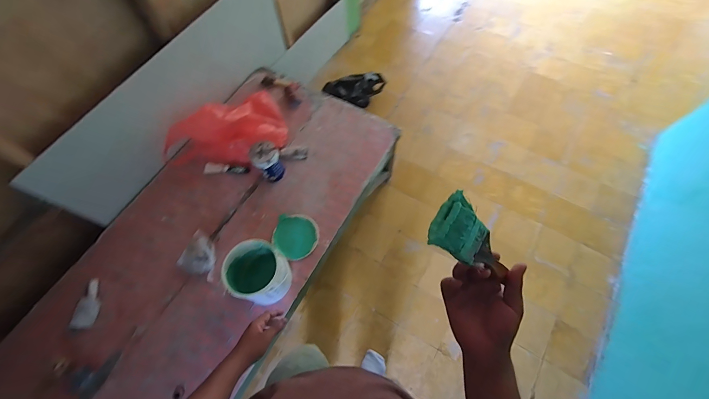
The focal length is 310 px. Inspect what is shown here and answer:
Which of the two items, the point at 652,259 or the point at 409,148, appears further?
the point at 409,148

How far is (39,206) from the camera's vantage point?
1.014 m

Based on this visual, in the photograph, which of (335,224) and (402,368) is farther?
(402,368)

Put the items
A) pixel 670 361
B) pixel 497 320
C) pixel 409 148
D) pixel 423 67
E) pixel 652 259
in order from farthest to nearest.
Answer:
pixel 423 67, pixel 409 148, pixel 652 259, pixel 670 361, pixel 497 320

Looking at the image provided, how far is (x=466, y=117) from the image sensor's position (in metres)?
1.927

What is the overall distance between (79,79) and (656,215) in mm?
2344

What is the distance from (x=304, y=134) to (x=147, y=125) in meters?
0.612

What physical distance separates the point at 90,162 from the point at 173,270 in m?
0.469

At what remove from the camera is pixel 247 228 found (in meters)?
1.233

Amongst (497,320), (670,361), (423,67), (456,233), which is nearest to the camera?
(456,233)

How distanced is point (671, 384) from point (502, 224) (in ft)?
2.668

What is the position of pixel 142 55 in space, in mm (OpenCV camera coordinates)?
(-742, -503, 1090)

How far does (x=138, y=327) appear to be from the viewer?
3.524ft

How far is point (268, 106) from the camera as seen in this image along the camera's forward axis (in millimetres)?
1438

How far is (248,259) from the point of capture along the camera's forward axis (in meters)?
1.077

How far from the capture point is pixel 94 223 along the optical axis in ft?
3.877

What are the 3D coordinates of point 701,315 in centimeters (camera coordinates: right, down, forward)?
(117.8, 39.3, 105.7)

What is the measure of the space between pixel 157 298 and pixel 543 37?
2.734 m

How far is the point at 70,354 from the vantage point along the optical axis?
1.005m

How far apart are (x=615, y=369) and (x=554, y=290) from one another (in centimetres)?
34.6

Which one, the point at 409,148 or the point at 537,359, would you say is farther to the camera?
the point at 409,148

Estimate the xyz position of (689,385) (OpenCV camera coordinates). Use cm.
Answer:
(107.2, 59.4, 99.5)

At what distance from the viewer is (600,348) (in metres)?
1.359
